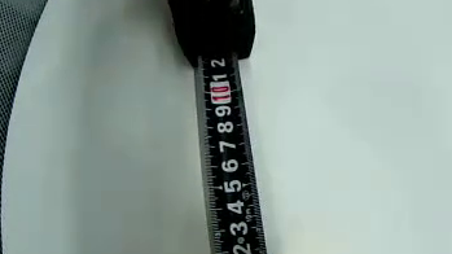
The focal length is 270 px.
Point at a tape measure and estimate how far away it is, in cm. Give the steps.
Location: (236, 224)
Edges: (205, 179), (254, 172)
Apparent size = sqrt((254 - 205)^2 + (179 - 172)^2) = 49 px
True size: about 2.3 cm
Depth = focal length * true size / apparent size = 270 * 2.3 / 49 = 12.7 cm
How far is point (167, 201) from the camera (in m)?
0.136
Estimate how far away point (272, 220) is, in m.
0.131
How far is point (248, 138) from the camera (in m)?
0.135
